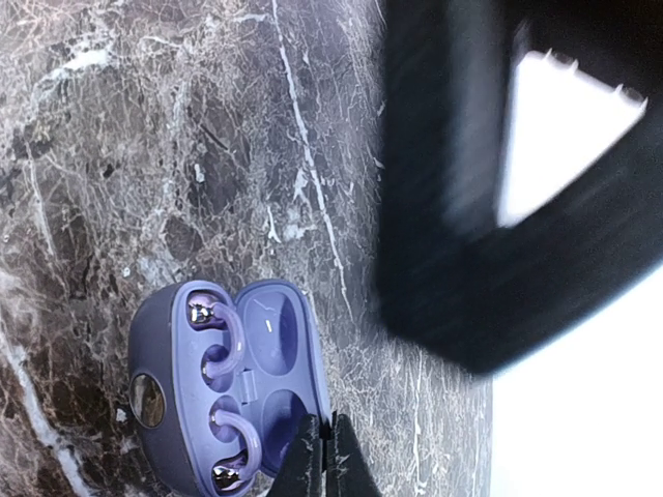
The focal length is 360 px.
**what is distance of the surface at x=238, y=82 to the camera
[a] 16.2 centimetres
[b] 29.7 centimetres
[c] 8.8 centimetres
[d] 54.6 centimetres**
[a] 16.2 centimetres

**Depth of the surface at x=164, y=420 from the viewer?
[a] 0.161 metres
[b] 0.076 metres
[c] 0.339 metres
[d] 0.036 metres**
[b] 0.076 metres

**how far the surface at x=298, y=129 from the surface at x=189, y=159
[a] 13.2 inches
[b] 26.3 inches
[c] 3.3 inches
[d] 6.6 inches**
[c] 3.3 inches

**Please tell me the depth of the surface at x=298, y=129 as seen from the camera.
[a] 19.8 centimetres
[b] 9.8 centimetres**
[a] 19.8 centimetres

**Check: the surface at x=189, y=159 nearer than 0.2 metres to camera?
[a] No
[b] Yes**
[b] Yes

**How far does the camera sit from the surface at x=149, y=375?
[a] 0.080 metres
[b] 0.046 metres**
[a] 0.080 metres

